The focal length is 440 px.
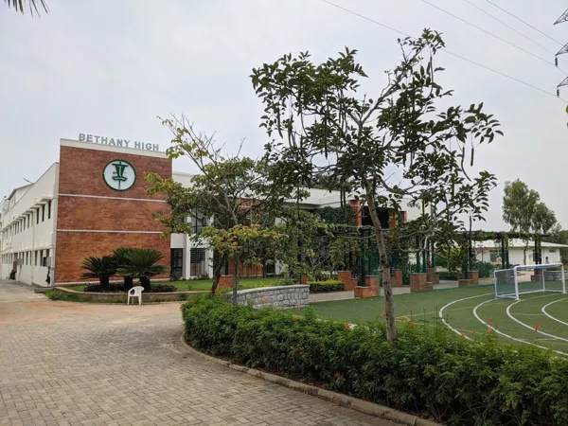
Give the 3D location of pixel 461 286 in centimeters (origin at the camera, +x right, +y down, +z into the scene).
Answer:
(1040, 430, 2584)

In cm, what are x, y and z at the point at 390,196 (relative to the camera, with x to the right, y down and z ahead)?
(140, -22, 579)

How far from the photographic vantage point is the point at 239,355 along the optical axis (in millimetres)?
7480

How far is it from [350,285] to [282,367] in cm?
1573

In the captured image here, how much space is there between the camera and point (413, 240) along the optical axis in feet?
22.0

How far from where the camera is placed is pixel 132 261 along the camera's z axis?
19.4 metres

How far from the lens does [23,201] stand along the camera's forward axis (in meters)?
40.7

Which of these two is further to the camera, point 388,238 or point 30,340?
point 30,340

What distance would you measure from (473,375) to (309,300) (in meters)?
13.7

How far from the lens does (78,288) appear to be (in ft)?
78.1

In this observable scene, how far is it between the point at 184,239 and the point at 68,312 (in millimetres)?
15702

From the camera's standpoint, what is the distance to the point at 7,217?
5578 centimetres

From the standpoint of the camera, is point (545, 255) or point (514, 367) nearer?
point (514, 367)

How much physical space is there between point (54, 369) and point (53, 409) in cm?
225

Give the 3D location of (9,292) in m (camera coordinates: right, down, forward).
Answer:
(-16.93, 4.88, 27.25)

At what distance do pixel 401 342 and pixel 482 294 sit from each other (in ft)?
56.0

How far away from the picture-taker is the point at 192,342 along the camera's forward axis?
911 centimetres

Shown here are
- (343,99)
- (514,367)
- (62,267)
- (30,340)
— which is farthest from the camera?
(62,267)

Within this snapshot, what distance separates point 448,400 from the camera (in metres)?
4.47

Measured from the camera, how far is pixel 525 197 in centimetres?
3959

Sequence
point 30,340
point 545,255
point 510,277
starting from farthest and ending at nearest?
point 545,255 → point 510,277 → point 30,340

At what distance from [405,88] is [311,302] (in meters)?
13.6

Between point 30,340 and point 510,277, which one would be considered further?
point 510,277
